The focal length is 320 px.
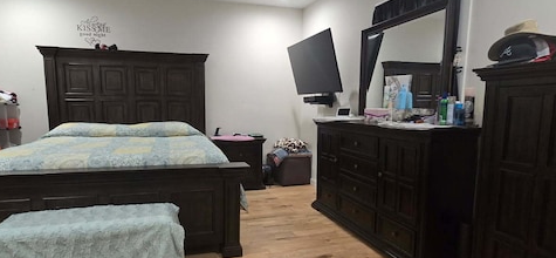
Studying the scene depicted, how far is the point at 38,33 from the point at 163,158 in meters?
2.97

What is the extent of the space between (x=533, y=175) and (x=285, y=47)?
12.5 feet

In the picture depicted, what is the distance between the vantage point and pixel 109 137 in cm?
339

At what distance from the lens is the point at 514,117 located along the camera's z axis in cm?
161

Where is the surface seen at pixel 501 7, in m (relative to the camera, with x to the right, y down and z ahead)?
(1.40, -0.76, 2.17)

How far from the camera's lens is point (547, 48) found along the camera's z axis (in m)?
1.67

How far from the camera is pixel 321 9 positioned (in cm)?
442

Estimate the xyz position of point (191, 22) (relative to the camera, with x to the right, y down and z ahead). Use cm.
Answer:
(-120, -145, 442)

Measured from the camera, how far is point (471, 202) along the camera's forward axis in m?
2.26

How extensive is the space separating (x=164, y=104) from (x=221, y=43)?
120 cm

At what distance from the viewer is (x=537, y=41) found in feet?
5.58

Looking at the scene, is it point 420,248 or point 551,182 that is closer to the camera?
point 551,182

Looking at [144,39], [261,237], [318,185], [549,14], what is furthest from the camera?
[144,39]

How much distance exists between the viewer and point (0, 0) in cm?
369

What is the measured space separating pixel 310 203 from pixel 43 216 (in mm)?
2617

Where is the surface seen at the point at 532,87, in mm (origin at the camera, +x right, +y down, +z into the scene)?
(1129, -182, 1536)

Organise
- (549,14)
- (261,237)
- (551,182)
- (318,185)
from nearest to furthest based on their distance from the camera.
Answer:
(551,182)
(549,14)
(261,237)
(318,185)

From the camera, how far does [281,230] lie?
9.51 feet

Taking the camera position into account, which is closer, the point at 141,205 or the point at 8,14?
the point at 141,205

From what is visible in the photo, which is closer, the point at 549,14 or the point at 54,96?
the point at 549,14

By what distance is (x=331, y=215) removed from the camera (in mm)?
3201

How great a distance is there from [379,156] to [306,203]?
141cm

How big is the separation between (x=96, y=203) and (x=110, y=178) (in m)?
0.20
